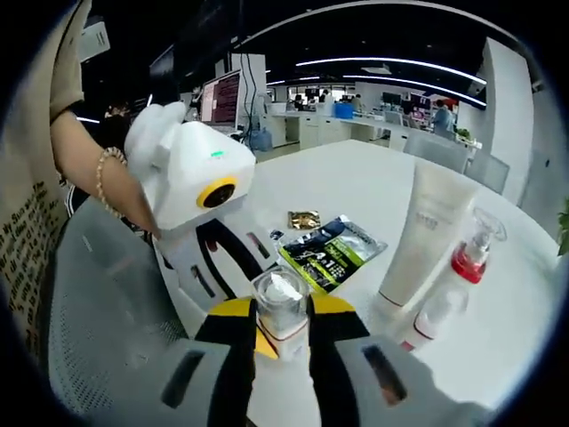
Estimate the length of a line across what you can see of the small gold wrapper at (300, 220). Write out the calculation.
Physical size ≈ 6.1 cm
Edge pixels: (289, 220), (319, 220)
Apparent size = 319 - 289 = 30 px
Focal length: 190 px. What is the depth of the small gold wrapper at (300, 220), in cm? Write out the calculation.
Depth = focal length * physical size / apparent size = 190 * 6.1 / 30 = 38.6 cm
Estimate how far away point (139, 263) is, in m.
0.238
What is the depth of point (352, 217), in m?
0.372
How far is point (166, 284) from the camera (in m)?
0.241
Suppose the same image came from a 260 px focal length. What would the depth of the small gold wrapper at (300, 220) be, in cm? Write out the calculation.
Depth = focal length * physical size / apparent size = 260 * 6.1 / 30 = 52.9 cm
